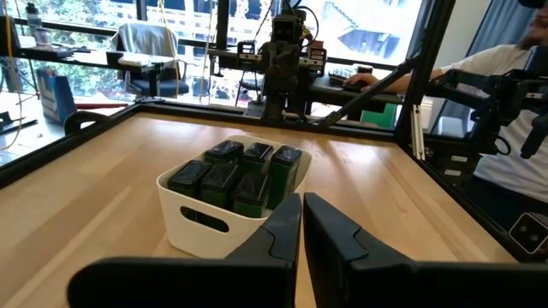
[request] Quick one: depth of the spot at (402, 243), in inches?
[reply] 14.7
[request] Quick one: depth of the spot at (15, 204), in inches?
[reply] 13.8
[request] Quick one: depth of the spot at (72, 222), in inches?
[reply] 13.1
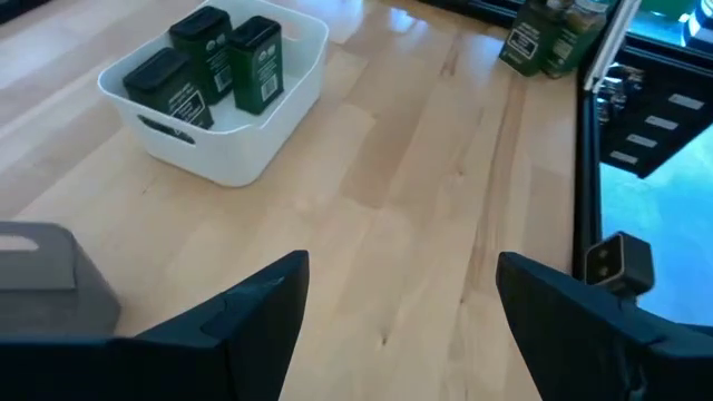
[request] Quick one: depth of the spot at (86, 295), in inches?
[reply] 9.0
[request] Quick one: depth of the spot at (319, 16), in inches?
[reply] 21.2
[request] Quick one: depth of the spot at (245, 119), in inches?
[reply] 15.5
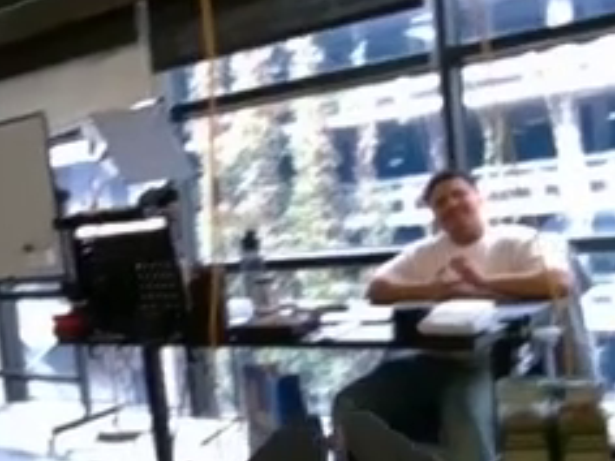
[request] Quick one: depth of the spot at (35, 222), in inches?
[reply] 132.1
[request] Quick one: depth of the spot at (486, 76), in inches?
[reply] 134.0
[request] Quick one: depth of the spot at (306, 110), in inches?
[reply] 147.6
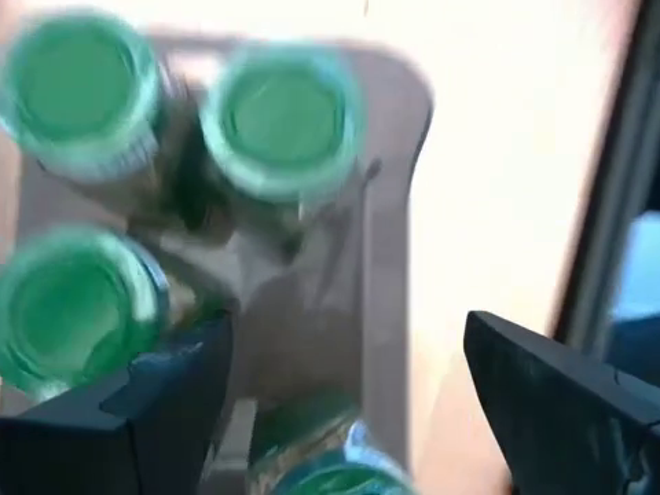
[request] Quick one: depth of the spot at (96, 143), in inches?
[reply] 4.3
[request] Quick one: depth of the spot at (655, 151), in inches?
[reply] 9.9
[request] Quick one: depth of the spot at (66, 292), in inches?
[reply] 4.1
